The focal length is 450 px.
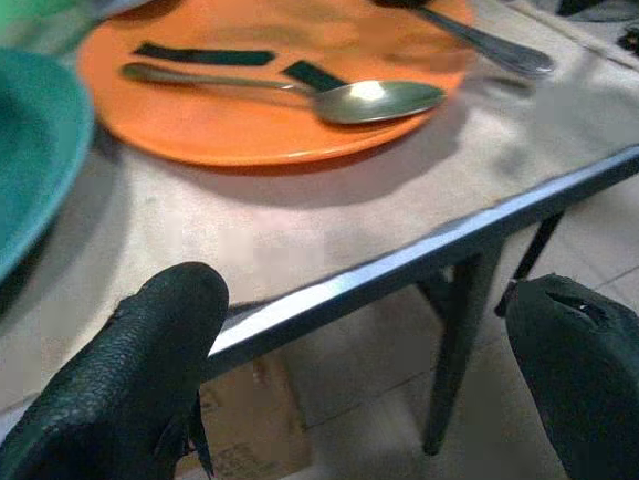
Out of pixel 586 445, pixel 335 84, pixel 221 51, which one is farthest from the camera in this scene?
pixel 221 51

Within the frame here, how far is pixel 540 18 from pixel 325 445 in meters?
0.724

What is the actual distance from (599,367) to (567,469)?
0.023m

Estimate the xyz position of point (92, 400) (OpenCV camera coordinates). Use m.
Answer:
(-0.029, 0.021, 0.058)

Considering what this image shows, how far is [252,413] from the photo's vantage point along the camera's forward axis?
526 mm

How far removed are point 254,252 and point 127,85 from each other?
0.467ft

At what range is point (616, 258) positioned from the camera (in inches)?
36.13

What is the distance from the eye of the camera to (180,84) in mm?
256

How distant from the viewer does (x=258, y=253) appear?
17.8 cm

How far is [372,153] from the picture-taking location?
206 millimetres

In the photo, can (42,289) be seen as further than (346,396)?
No

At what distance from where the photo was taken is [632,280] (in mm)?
876

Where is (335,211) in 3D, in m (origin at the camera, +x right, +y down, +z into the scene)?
(0.007, -0.011, 0.187)

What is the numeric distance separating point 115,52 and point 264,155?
15.4 centimetres

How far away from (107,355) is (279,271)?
109 millimetres

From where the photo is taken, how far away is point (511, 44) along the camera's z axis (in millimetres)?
245

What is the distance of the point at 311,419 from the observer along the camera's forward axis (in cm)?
80.4

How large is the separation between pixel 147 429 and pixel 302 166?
0.500 feet

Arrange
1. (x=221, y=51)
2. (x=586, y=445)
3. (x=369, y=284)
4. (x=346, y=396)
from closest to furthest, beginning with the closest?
(x=586, y=445) < (x=369, y=284) < (x=221, y=51) < (x=346, y=396)

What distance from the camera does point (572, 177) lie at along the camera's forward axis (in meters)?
0.188

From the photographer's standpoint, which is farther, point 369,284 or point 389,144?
point 389,144

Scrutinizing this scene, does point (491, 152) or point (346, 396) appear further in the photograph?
point (346, 396)

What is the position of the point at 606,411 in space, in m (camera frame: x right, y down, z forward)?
(0.043, 0.026, 0.066)
